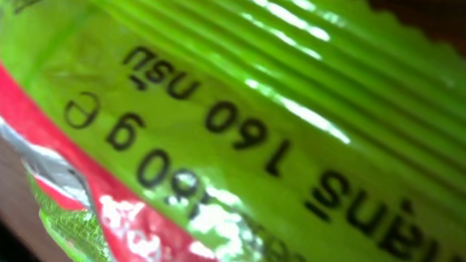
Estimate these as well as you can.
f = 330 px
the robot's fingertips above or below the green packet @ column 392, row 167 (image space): below
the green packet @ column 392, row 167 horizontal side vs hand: right
